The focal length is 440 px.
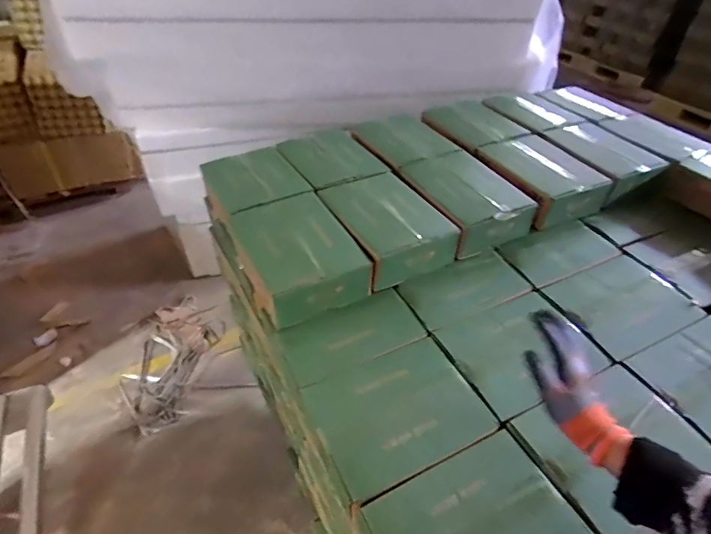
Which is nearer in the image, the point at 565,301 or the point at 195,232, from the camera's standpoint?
the point at 565,301

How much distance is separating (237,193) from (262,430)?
0.824 meters

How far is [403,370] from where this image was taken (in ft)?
2.385

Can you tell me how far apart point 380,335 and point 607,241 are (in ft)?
1.875

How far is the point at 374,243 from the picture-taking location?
0.822 metres

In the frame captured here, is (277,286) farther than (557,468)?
Yes

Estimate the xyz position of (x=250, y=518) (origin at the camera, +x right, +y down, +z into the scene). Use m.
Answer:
(-0.291, 0.700, 1.229)

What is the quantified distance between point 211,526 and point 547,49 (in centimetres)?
191.1

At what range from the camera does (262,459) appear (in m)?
1.336

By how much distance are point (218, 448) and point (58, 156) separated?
1.696 meters

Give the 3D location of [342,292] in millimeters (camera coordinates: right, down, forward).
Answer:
(-23, 46, 784)

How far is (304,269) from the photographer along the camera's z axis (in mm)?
756

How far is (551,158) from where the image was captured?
1057mm

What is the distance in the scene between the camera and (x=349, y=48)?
166.3 cm

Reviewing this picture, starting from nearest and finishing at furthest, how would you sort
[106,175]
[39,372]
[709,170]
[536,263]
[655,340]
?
[655,340] < [536,263] < [709,170] < [39,372] < [106,175]

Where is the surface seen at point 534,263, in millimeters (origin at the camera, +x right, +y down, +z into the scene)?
(372, -7, 919)

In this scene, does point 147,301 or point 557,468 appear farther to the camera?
point 147,301

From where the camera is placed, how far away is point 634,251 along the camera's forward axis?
971 millimetres

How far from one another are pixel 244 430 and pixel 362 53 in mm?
1402

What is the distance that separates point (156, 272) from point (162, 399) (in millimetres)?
692

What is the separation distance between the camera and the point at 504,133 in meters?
1.169

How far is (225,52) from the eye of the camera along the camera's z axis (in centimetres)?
174.7

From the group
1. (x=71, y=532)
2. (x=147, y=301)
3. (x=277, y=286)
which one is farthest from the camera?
(x=147, y=301)
